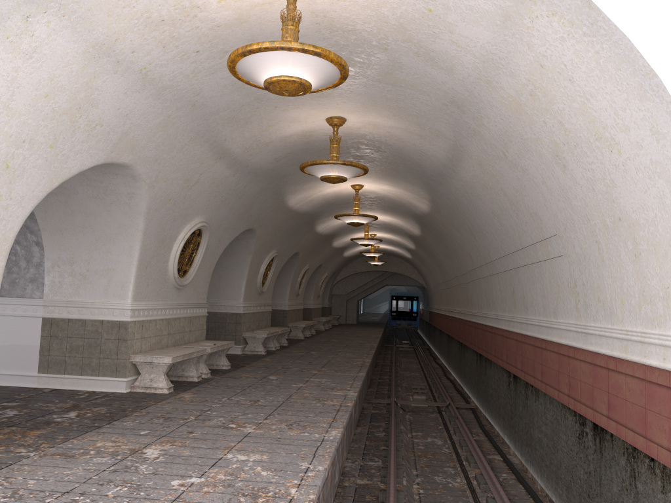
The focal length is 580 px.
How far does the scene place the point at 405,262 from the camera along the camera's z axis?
106 feet

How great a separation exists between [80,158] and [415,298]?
3598 centimetres

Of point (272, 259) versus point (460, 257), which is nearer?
point (460, 257)

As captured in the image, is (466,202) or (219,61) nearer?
(219,61)

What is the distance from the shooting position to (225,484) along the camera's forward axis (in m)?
4.23

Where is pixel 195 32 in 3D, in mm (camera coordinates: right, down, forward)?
(-1300, -2038, 5402)

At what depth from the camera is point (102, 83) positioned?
211 inches

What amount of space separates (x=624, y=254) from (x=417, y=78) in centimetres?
289

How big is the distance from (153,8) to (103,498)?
3.80 meters

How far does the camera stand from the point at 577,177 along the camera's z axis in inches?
204

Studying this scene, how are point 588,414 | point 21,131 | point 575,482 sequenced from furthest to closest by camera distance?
point 575,482, point 588,414, point 21,131

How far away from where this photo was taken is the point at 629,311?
4.77 meters

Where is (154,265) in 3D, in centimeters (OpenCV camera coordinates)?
(-270, 21, 867)

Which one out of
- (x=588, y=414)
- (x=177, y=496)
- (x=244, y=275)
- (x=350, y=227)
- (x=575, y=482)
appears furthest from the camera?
(x=350, y=227)

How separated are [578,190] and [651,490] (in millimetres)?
2556

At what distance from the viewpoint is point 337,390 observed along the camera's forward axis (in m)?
8.84

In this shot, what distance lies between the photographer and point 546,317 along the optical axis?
291 inches

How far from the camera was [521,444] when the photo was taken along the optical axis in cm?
912

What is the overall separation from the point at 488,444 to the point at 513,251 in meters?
3.62

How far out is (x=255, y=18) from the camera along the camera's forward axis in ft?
17.8

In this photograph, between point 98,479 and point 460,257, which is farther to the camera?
point 460,257

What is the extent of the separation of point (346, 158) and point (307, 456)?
676 centimetres

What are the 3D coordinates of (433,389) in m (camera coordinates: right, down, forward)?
(2.75, 3.87, 16.32)
